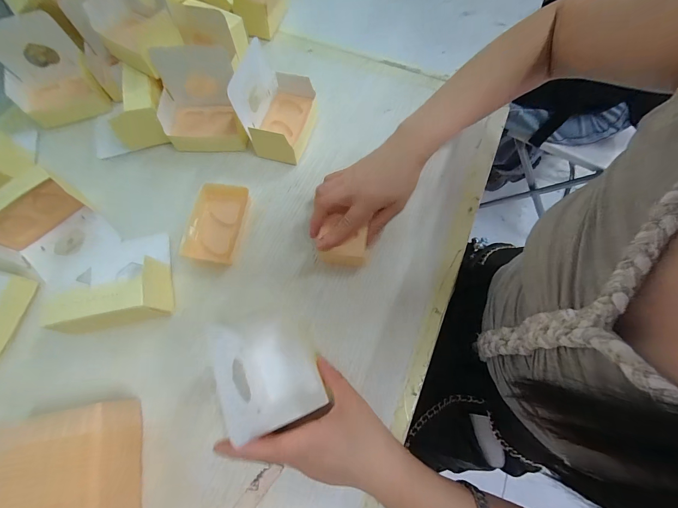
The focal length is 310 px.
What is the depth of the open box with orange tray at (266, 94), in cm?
40.0
